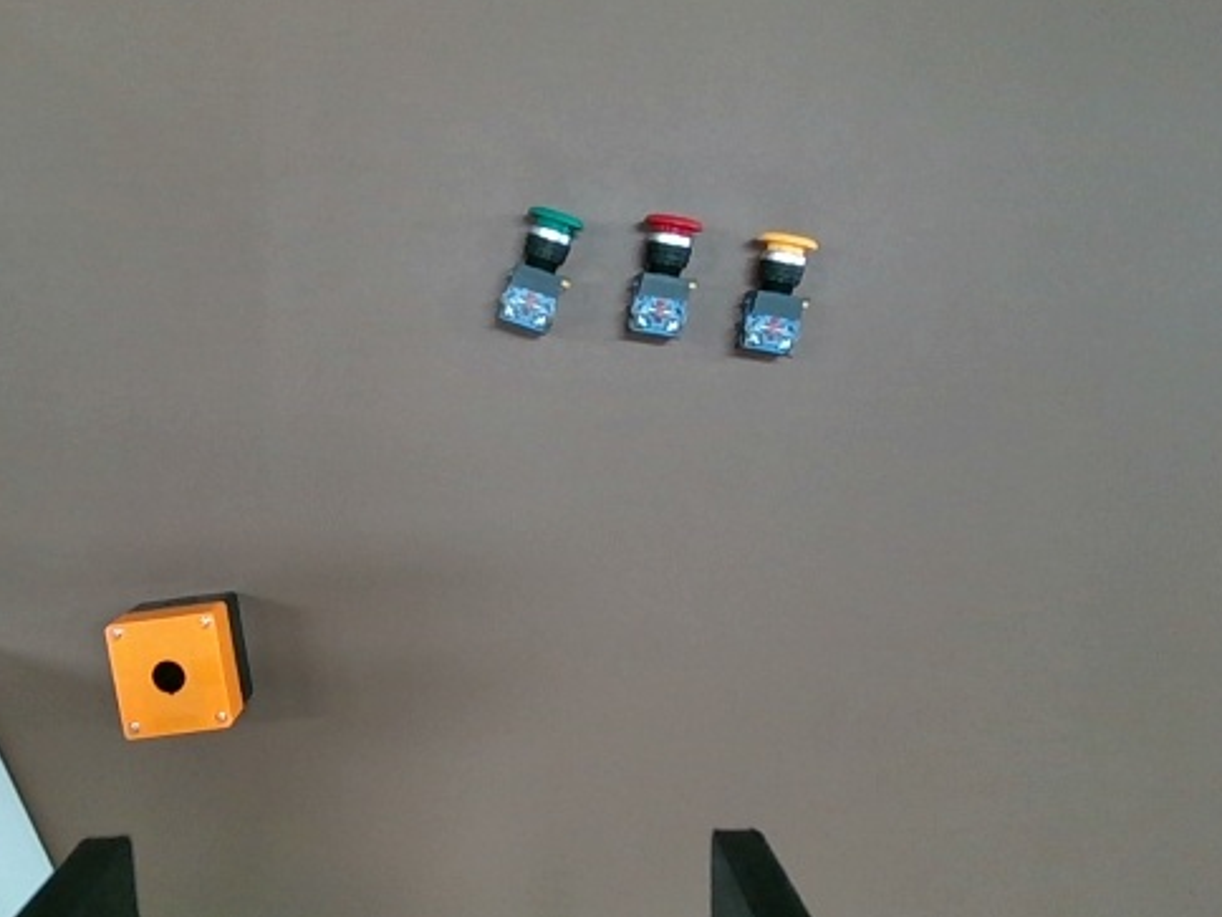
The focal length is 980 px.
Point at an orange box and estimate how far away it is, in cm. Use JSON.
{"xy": [175, 653], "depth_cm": 63.2}
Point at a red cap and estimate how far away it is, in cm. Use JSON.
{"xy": [665, 223], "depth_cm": 63.6}
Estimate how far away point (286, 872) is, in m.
0.718
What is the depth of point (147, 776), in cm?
70.8
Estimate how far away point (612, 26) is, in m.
0.643
